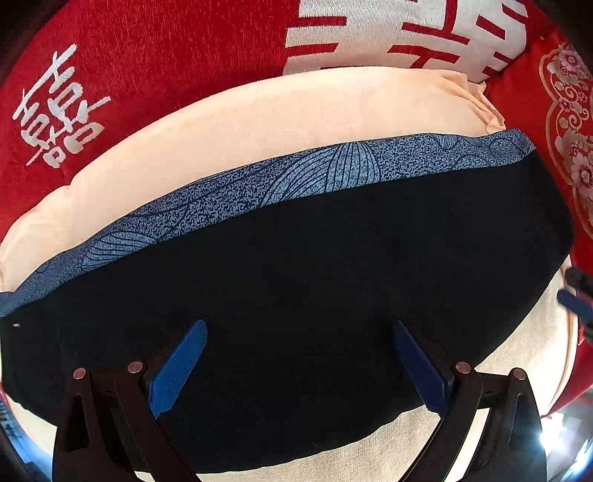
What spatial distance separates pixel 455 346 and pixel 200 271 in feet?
0.51

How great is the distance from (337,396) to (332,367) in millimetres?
16

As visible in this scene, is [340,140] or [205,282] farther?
[340,140]

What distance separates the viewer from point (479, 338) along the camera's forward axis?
100 millimetres

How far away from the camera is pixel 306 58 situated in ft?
0.55

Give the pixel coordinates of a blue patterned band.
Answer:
(318,174)

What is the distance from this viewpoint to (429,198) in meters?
0.13

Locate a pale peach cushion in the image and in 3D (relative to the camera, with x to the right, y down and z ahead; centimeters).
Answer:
(259,122), at (-3.3, -11.0, 17.1)

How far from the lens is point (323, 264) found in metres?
0.12

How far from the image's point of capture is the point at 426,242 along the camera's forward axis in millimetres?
125

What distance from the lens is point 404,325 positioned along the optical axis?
0.10 m

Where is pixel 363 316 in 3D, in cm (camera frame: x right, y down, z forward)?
(3.3, 3.4, 11.2)

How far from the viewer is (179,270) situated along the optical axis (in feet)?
0.40

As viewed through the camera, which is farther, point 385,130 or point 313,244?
point 385,130

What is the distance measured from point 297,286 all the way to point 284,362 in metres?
0.04

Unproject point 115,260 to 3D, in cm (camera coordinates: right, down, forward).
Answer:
(-12.8, 0.6, 12.3)

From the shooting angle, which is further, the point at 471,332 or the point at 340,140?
the point at 340,140

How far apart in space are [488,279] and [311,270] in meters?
0.12

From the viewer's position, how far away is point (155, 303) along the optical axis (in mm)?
116
